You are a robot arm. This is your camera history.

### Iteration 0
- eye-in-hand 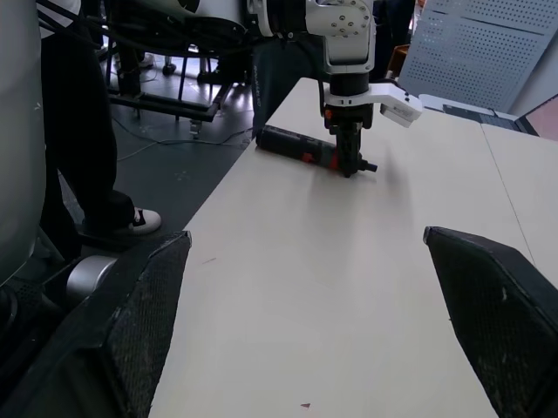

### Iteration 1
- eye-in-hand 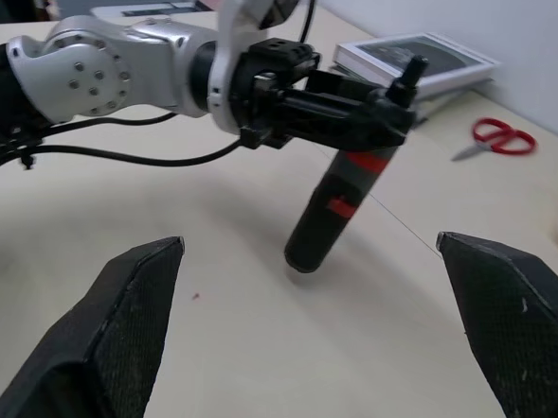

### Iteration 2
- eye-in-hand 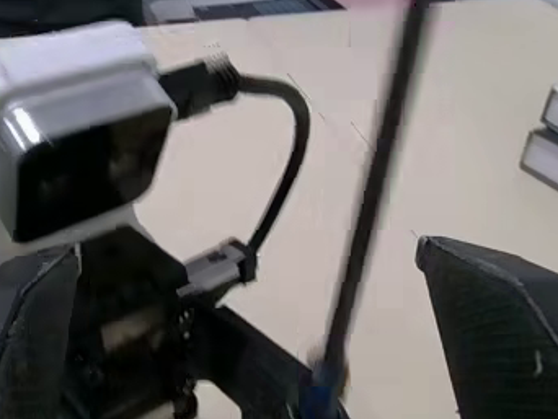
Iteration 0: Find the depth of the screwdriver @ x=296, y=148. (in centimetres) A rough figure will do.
about 47 cm

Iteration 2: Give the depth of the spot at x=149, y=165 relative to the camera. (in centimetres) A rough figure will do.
about 16 cm

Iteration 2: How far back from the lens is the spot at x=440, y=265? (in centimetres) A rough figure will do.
about 10 cm

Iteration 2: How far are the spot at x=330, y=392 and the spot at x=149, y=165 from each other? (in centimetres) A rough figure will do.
about 8 cm

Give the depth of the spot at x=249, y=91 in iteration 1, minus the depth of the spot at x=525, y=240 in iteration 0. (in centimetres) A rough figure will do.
-20 cm

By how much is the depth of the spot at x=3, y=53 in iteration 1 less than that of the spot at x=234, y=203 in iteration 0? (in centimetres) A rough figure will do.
16 cm

